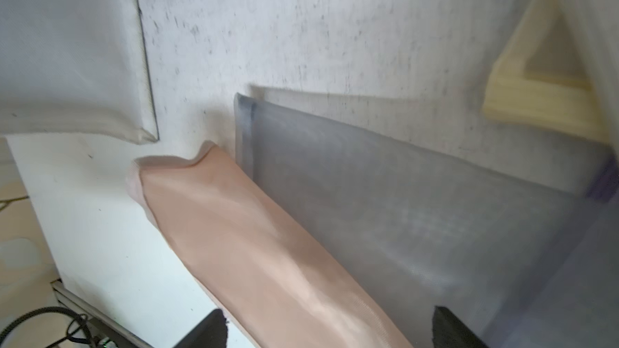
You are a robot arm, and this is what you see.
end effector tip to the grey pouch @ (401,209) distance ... 6.1 cm.
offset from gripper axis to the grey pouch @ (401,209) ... 3.8 cm right and 2.7 cm up.
